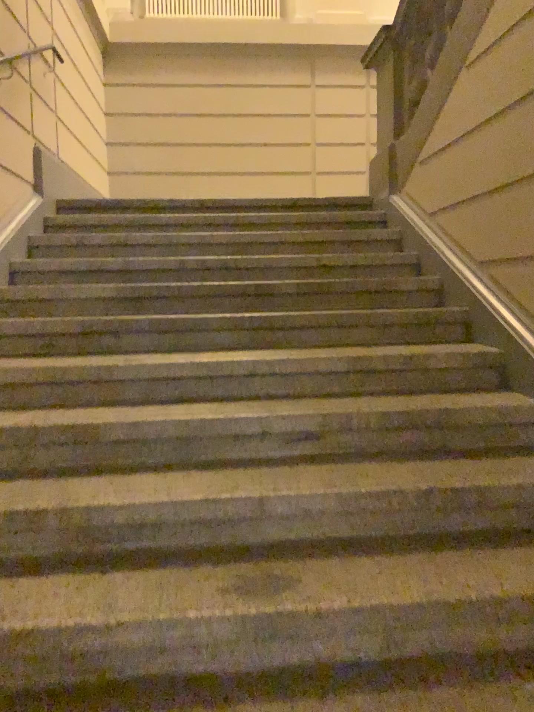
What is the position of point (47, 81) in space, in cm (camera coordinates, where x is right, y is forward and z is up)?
(-149, 406, 183)

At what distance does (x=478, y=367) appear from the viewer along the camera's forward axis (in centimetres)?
239

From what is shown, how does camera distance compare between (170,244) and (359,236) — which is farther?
(359,236)

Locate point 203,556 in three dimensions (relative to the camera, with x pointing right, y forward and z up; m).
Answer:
(-0.17, 1.63, -0.57)

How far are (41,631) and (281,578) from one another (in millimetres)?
560

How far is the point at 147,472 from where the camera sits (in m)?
1.85

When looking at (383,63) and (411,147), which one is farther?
(383,63)

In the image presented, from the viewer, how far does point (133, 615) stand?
1.33 meters

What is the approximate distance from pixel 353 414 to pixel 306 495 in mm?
477

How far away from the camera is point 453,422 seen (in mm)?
2061

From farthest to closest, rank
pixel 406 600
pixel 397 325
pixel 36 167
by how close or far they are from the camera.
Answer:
pixel 36 167
pixel 397 325
pixel 406 600

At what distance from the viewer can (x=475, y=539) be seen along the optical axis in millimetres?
1686

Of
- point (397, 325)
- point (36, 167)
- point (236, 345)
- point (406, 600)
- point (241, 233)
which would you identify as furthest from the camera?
point (241, 233)

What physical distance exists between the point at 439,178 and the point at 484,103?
1.85 ft

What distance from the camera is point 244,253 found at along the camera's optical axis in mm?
3508

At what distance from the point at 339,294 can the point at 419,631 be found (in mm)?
1932

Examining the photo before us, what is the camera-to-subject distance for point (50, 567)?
1.61 m

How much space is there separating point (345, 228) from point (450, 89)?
46.5 inches

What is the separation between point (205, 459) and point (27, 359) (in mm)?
918

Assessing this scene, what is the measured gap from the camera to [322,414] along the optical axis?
206 cm

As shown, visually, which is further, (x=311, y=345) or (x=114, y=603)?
(x=311, y=345)

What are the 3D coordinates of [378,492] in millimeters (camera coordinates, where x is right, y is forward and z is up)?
(317, 1675, -406)

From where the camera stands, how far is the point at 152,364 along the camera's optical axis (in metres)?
2.35
